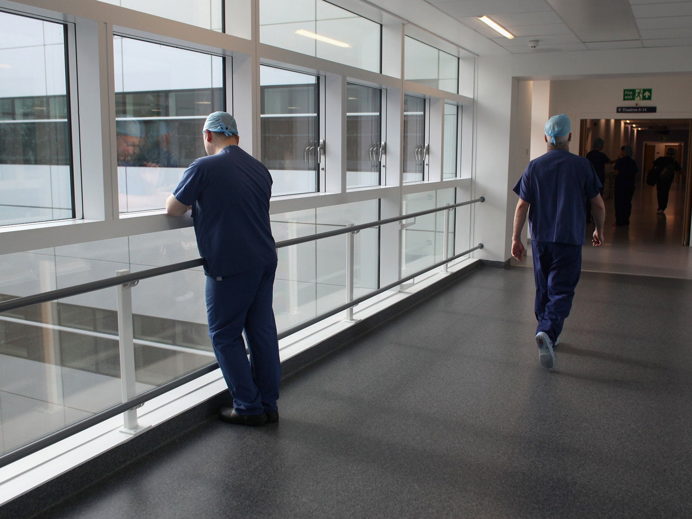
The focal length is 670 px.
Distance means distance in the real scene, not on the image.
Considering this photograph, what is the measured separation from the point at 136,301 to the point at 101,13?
4.46ft

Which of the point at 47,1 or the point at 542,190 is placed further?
the point at 542,190

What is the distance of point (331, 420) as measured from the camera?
354 centimetres

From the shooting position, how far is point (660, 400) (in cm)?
388

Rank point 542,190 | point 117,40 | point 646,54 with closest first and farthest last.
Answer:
point 117,40, point 542,190, point 646,54

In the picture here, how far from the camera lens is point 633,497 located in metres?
2.78

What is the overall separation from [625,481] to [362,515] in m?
1.19

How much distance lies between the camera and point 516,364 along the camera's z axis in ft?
14.8

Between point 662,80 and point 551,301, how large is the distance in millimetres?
7476

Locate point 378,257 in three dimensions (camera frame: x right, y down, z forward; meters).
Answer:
(0.32, -0.02, 6.61)

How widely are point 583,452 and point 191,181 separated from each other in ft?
7.44

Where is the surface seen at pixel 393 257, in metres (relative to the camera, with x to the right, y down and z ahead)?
(0.46, -0.02, 6.42)

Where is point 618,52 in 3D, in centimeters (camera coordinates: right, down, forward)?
(305, -232, 735)

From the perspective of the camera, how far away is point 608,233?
37.8 ft

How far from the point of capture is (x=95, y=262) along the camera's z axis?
12.5 ft

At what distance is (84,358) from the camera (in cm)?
340

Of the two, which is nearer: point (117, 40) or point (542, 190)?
point (117, 40)

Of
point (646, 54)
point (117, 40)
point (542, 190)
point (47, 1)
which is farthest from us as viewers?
point (646, 54)

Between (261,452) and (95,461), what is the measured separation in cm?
73

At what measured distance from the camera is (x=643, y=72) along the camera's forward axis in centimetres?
727

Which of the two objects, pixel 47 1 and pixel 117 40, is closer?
pixel 47 1

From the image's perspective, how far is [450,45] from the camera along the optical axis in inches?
285

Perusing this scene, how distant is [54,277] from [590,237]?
9.44 meters
